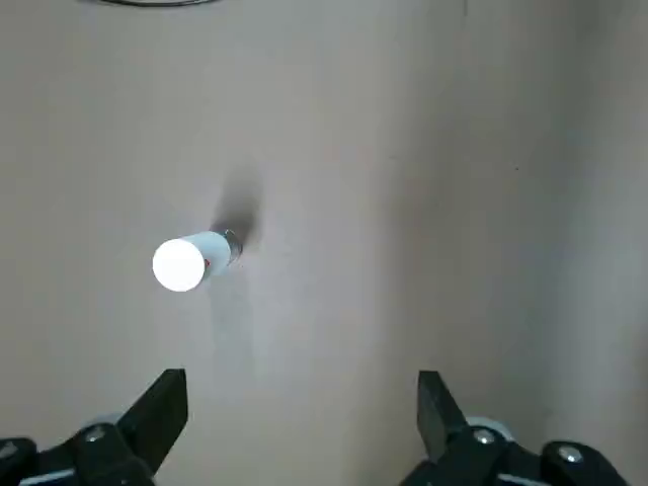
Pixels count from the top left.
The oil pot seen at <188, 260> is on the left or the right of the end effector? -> left
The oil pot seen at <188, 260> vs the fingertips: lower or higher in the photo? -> higher
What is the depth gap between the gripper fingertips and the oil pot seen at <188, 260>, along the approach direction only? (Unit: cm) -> 28.6 cm
